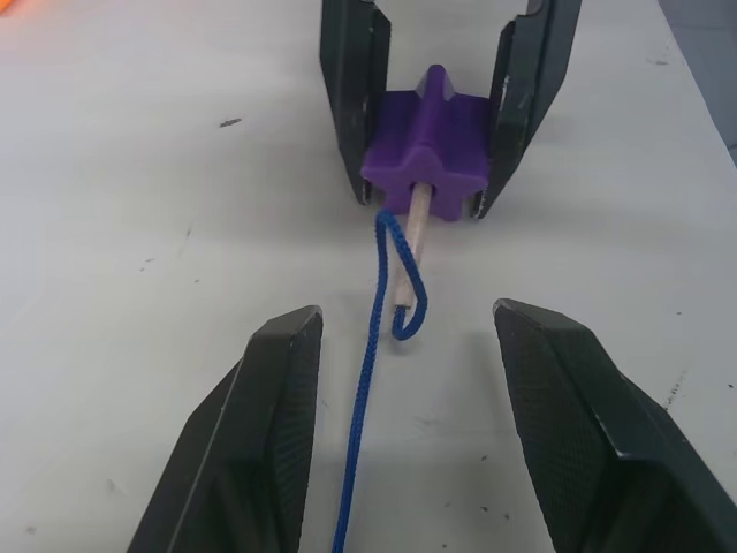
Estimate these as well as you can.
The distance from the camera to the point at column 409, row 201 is 12.7 centimetres.
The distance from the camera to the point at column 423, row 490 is 9.8 centimetres.
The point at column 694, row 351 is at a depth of 11.3 centimetres.
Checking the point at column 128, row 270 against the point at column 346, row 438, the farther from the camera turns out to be the point at column 128, row 270.
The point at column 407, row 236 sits 12.1 centimetres from the camera.
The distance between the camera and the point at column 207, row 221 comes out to 13.6 centimetres.
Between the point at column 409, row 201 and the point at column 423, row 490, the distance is 7.3 centimetres.
